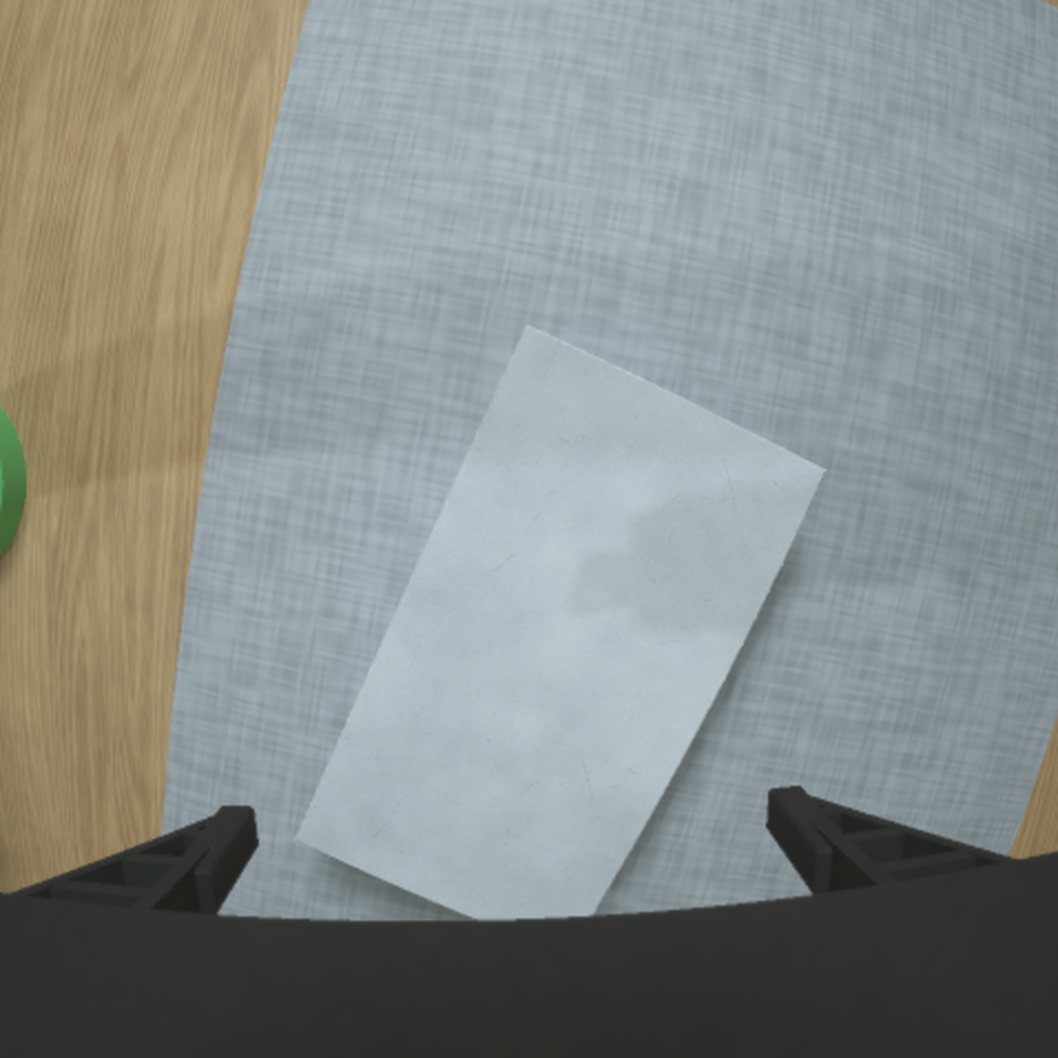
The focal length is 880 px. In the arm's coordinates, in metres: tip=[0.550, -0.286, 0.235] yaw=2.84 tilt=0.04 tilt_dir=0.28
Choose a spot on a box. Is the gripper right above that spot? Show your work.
Box: pixel (558, 640)
Spot straight below the gripper: (522, 638)
Offset right in the picture ≈ 0.013 m
Offset up in the picture ≈ -0.001 m
Picture right, in the arm's axes = (cos(yaw), sin(yaw)) = (cos(2.84), sin(2.84)) = (-0.955, 0.297)
Picture up, in the arm's axes = (-sin(yaw), cos(yaw)) = (-0.297, -0.955)
Move = offset right · picture right + offset up · picture up = 0.013 · (-0.955, 0.297) + (-0.001) · (-0.297, -0.955) = (-0.012, 0.005) m
Target = tip + move = (0.550, -0.286) + (-0.012, 0.005) = (0.538, -0.281) m
Length of the move = √((-0.012)² + 0.005²) = 0.013 m
Lined up (within 0.02 m)? 0.013 < 0.02, so yes
